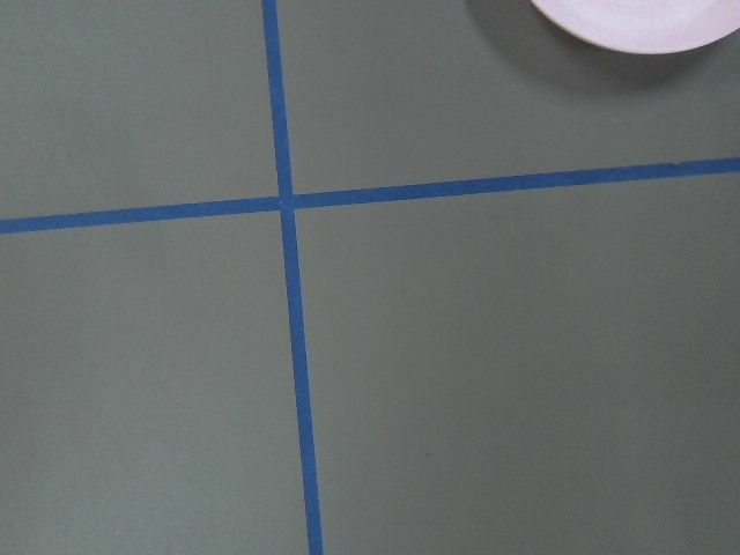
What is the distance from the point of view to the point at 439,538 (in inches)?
14.88

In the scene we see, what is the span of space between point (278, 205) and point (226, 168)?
1.76 inches

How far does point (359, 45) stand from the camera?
0.370 meters

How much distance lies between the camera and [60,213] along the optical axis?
0.381 meters

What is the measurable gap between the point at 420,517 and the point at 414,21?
34.5 cm

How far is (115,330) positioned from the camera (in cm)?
38.2

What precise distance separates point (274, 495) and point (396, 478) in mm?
87

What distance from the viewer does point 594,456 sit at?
1.222 ft

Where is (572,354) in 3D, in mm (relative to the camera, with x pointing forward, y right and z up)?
(371, 140, -52)

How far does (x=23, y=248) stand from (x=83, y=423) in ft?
0.437

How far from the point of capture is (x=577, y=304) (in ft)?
1.214

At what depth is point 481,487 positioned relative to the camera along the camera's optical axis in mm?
376

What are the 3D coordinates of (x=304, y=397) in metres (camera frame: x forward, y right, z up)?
(0.379, -0.046, -0.083)

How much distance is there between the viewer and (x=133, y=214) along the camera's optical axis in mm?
379

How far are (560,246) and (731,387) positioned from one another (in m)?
0.153

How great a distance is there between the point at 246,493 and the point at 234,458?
26 mm

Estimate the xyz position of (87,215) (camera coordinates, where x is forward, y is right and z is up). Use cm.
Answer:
(38.0, -20.1, 4.6)

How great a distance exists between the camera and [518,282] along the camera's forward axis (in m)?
0.371
